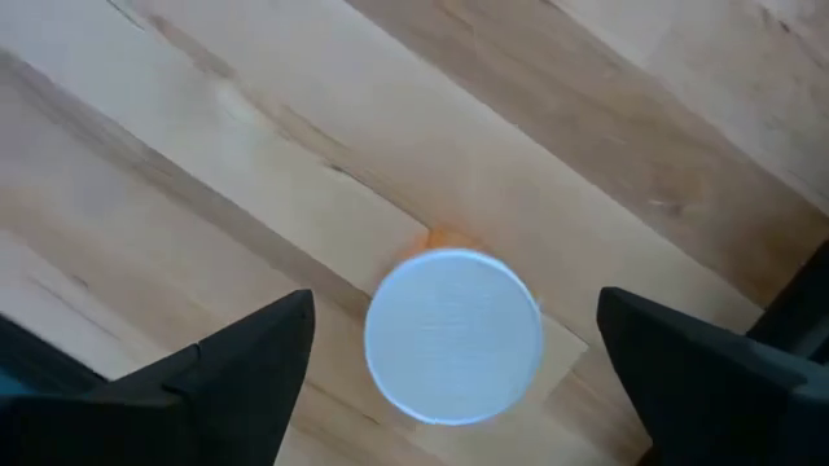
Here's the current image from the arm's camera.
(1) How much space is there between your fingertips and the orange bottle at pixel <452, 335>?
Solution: 1.0 centimetres
